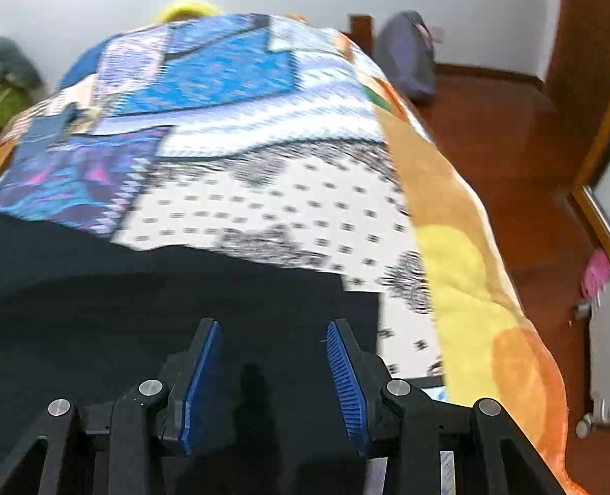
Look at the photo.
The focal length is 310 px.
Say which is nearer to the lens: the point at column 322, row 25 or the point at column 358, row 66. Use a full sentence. In the comparison between the point at column 322, row 25 and the point at column 358, row 66, the closer to the camera is the point at column 358, row 66.
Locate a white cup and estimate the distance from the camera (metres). This image doesn't seem to have a white cup in it.
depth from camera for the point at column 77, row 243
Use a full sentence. The distance from the camera to the point at column 77, row 243 is 0.196 m.
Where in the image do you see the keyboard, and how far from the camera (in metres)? This image doesn't seem to have a keyboard in it.
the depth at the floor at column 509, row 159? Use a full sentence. From the lens, the floor at column 509, row 159 is about 1.064 m away.
